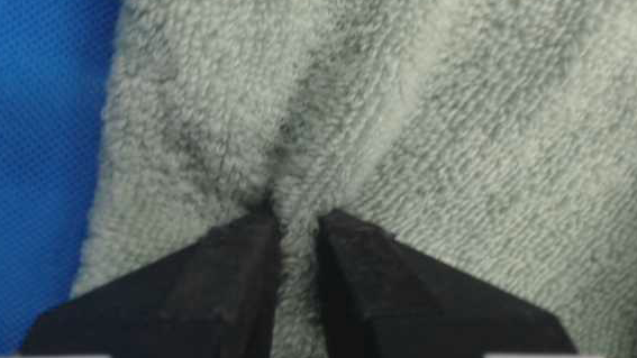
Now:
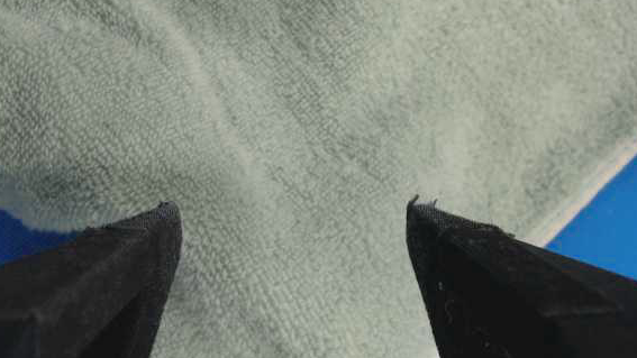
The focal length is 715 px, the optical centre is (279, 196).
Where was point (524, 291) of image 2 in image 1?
on the gripper
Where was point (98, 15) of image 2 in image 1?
out of view
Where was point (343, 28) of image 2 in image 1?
out of view
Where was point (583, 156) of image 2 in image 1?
out of view
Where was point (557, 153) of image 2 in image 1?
out of view
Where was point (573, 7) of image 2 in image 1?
out of view
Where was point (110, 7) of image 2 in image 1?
out of view
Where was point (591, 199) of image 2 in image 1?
out of view
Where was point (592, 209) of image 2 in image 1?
out of view
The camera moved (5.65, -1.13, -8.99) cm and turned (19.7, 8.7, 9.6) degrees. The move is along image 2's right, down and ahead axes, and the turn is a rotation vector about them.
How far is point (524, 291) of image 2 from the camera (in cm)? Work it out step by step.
In image 1: it moves with the camera, so can't triangulate
Estimated depth ≈ 10.5 cm
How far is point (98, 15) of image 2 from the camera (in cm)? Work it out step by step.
In image 1: out of view, so can't triangulate
Estimated depth ≈ 24.4 cm
